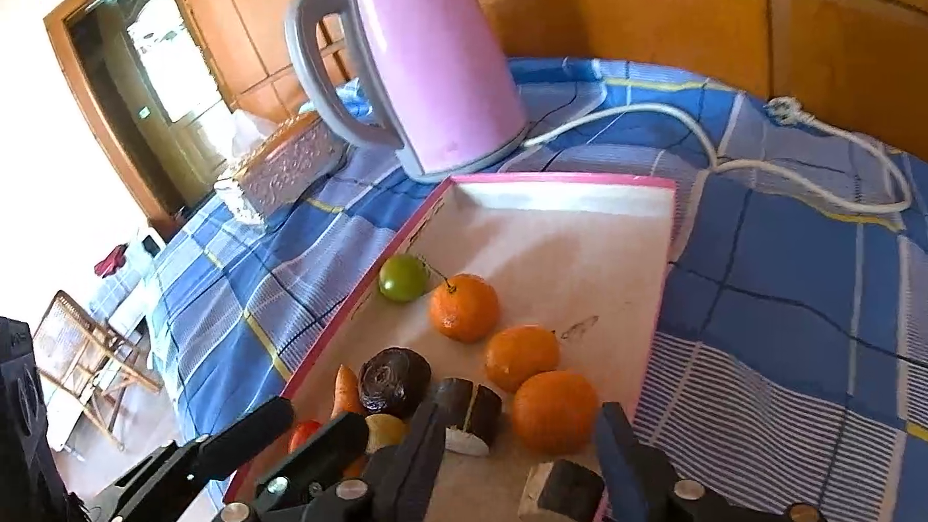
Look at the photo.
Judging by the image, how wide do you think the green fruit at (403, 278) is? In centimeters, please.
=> 3.6 centimeters wide.
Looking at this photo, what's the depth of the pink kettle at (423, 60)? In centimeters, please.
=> Close to 29.7 centimeters.
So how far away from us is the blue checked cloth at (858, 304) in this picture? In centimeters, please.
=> Somewhere near 18.9 centimeters.
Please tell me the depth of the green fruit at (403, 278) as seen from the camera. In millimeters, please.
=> Depth: 259 millimeters.
